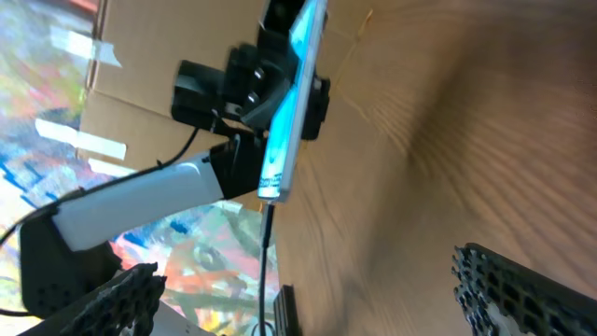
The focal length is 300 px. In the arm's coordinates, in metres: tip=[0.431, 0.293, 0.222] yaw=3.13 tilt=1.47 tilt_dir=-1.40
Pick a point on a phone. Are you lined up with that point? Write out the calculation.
Phone: pixel (284, 129)
Spot straight below the gripper: below the picture
Error right in the picture: about -0.012 m
Error up in the picture: about 0.113 m
Picture right, in the arm's axes = (cos(yaw), sin(yaw)) = (cos(3.13), sin(3.13)) = (-1.000, 0.012)
Picture up, in the arm's axes = (-sin(yaw), cos(yaw)) = (-0.012, -1.000)
Move = error right * picture right + error up * picture up = -0.012 * (-1.000, 0.012) + 0.113 * (-0.012, -1.000) = (0.011, -0.113) m
Target = tip + move = (0.431, 0.293) + (0.011, -0.113) = (0.442, 0.180) m
Distance to move = sqrt(0.011^2 + (-0.113)^2) = 0.114 m
Lined up (within 0.02 m)? 0.114 >= 0.02, so no
